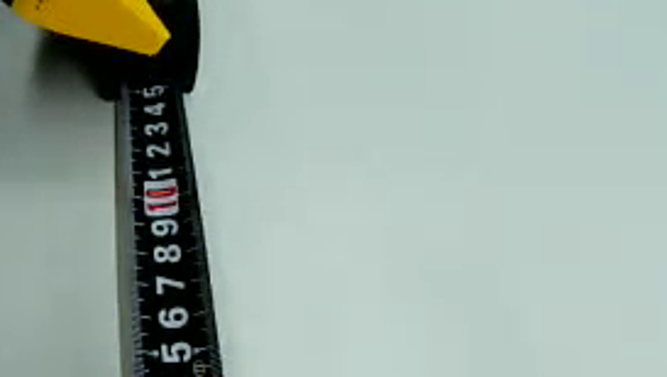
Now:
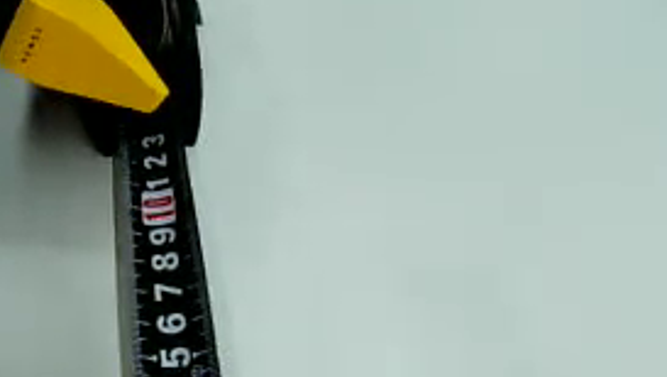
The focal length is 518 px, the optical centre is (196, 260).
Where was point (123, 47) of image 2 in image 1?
out of view
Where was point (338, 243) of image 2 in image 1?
[331, 199]
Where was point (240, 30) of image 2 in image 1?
out of view
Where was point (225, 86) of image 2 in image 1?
[228, 51]
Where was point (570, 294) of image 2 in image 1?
[558, 263]
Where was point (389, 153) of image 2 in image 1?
[384, 118]
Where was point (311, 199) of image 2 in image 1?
[307, 158]
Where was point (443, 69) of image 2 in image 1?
[440, 45]
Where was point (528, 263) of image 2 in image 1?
[517, 230]
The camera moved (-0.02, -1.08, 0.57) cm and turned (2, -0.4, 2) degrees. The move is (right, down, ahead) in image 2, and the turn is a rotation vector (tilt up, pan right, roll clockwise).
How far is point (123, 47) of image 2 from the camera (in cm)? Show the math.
Match in image 1: out of view, so can't triangulate
Depth ≈ 14.4 cm
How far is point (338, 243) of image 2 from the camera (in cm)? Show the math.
Match in image 1: (331, 199)
Lens distortion: small
Without the rotation = (331, 199) rotated by (-2, 0.4, -2) degrees = (332, 212)
Parallax in y = 212 - 243 = -31 px
Pixels from centre = 212 - 260 = -48 px
Depth = (focal length × move down - pixels from centre × move ahead) / parallax = (518 × (-1.08) - (-48) × 0.57) / (-31) = (-559.44 - (-27.36)) / (-31) = -532.08 / (-31) = 17.2 cm
